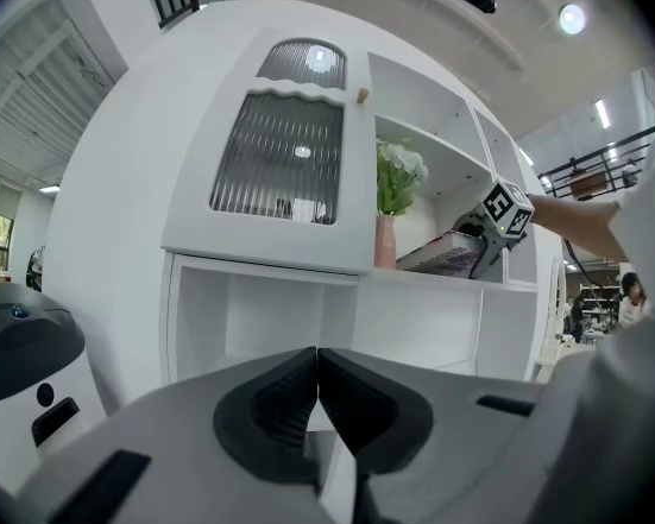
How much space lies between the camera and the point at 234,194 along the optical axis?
0.218 meters

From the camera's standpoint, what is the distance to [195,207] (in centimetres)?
19.9

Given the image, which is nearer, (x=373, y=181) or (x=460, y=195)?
(x=373, y=181)

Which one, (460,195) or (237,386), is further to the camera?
(460,195)

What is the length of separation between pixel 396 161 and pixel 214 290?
1.477 ft

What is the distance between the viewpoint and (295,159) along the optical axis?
0.242 metres

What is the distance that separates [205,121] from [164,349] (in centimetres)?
35.9

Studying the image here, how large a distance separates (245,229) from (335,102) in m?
0.280

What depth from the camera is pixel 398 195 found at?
1.197 feet

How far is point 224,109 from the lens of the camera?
8.51 inches

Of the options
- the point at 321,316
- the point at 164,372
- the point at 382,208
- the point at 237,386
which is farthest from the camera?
the point at 321,316

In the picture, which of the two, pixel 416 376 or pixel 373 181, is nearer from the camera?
pixel 416 376

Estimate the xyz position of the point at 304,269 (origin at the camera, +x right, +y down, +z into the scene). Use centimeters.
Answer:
(-3.0, 0.9, 23.6)

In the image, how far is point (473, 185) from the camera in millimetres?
440

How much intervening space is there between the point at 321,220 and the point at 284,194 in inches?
2.48

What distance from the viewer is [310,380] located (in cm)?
9.6

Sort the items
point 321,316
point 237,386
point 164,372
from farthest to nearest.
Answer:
1. point 321,316
2. point 164,372
3. point 237,386

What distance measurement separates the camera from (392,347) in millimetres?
514

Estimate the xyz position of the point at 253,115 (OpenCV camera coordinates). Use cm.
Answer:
(-11.7, -24.2, 23.1)

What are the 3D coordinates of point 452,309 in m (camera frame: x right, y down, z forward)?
(0.461, 0.173, 0.585)

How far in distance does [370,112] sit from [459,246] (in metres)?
0.300

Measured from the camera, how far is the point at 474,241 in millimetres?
314

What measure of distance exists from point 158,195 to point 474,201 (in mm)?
929
